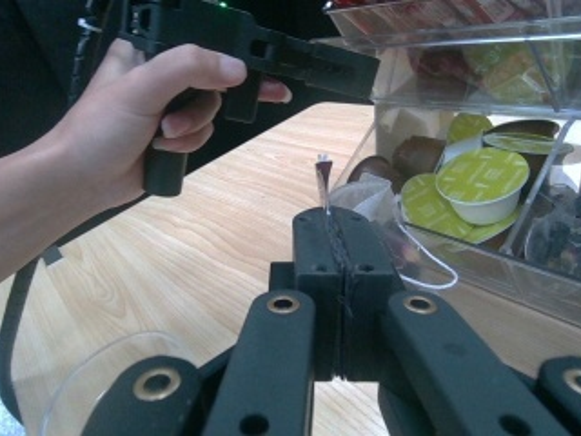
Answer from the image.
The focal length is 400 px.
Operator: How far does point x=345, y=177 lie from the point of view of this shot?
Robot: 11.9 inches
Operator: In terms of depth, which comes first from the camera: point x=523, y=260 or point x=8, y=331?
Robot: point x=523, y=260
Operator: What's the distance from my viewpoint to point x=456, y=84?
Robot: 10.1 inches
Operator: distance from camera to point x=509, y=111?
Robot: 9.4 inches
Operator: Point x=538, y=206 is how far from the camera?
Robot: 8.8 inches
Operator: Along the viewing direction, how far away is point x=167, y=280?
Robot: 15.9 inches
Operator: Tell me how far it is between point x=345, y=177 and point x=523, y=260.
Robot: 5.4 inches
Operator: Tell me the distance between point x=8, y=331 and point x=456, y=84.
Robot: 14.3 inches
